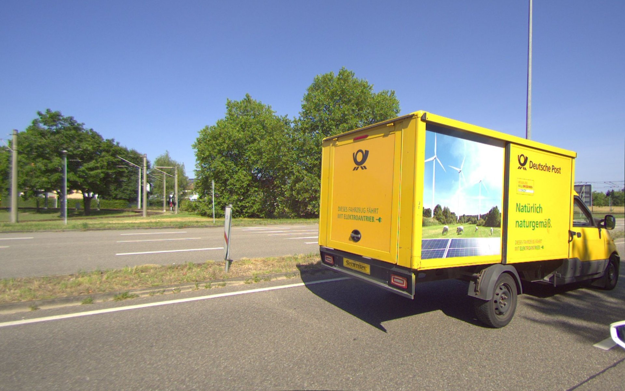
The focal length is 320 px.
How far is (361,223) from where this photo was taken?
2.79 m

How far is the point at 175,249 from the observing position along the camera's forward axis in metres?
9.54

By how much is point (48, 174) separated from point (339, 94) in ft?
158

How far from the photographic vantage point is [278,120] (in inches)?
125

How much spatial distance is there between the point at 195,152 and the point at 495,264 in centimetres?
4754

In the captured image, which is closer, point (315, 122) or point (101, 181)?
point (315, 122)

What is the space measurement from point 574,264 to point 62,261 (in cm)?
1024

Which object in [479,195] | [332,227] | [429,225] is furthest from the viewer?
[479,195]

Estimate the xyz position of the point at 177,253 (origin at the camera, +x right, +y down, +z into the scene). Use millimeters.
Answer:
(-3704, 1446, 8625)

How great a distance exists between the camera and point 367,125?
2796 millimetres

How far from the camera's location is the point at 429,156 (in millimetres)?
3193

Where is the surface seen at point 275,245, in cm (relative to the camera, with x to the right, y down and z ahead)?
(-38, 44, 310)

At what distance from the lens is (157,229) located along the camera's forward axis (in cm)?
1697

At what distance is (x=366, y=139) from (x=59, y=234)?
16267 mm

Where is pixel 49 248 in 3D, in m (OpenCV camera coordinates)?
(-7.87, 1.44, 9.53)

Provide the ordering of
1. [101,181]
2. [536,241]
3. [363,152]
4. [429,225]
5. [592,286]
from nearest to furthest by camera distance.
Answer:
[363,152], [429,225], [536,241], [592,286], [101,181]

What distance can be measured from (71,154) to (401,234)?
160ft

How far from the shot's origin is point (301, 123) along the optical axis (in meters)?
2.82

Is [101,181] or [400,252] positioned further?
[101,181]

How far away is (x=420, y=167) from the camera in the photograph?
3.13 metres

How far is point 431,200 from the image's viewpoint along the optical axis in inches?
127

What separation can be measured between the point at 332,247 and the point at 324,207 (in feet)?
1.08

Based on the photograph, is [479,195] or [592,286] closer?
[479,195]
